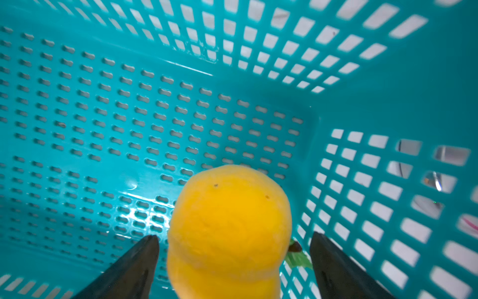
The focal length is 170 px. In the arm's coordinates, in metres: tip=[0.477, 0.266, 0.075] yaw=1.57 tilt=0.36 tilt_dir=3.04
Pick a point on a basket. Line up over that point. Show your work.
Basket: at (322, 92)
Spot straight below the gripper: (234, 245)
Offset right in the image: about 0.060 m
Offset up in the image: about 0.084 m
Image right, in the arm's axes = (cos(yaw), sin(yaw)) = (cos(1.57), sin(1.57)) = (0.001, 1.000)
Image up, in the arm's axes = (-sin(yaw), cos(yaw)) = (-1.000, 0.001)
Move = offset right * image right + offset up * image up = 0.060 * (0.001, 1.000) + 0.084 * (-1.000, 0.001) = (-0.084, 0.060) m
Target = tip + move = (0.477, 0.266) + (-0.084, 0.060) = (0.393, 0.326) m
Length of the move = sqrt((-0.084)^2 + 0.060^2) = 0.103 m
Lined up to begin with (within 0.02 m)? 0.103 >= 0.02, so no
